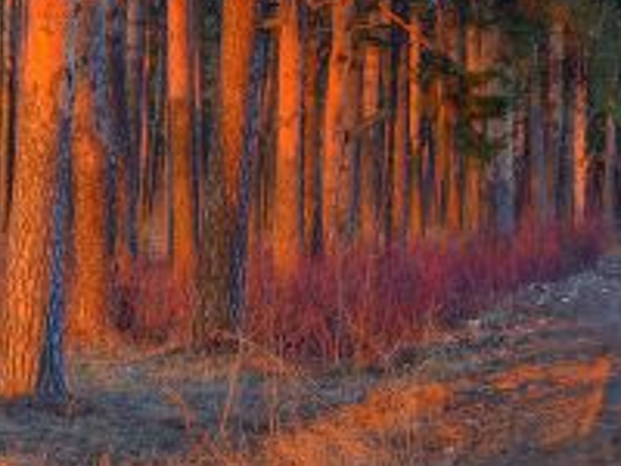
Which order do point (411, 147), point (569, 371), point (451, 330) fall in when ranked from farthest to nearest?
point (411, 147) → point (451, 330) → point (569, 371)

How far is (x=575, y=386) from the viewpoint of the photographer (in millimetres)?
14366

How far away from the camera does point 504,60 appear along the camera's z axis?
94.1ft

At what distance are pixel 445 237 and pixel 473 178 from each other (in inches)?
527

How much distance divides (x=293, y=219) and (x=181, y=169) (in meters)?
2.76

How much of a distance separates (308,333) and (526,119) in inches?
987

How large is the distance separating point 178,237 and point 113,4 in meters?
7.54

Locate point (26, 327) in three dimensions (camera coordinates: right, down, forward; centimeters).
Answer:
(-221, 74, 1251)

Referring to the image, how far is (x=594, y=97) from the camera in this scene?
1520 inches

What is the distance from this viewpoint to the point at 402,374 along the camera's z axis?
636 inches

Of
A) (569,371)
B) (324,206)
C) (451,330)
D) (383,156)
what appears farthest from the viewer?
(383,156)

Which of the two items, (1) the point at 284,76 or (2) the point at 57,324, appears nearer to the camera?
(2) the point at 57,324

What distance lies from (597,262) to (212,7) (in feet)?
35.4

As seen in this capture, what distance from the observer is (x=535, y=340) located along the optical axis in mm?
19364

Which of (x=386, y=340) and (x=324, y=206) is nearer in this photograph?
(x=386, y=340)

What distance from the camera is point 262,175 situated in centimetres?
3847

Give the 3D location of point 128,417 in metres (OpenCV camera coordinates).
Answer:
(-1.40, 1.44, 12.54)

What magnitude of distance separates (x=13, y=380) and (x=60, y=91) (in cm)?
236

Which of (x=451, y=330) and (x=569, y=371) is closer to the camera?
(x=569, y=371)

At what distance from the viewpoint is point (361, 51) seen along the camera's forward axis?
96.5 feet

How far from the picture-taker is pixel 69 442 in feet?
37.1

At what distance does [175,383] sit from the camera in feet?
47.2

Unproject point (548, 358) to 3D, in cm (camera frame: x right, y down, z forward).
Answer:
(240, 130, 1712)
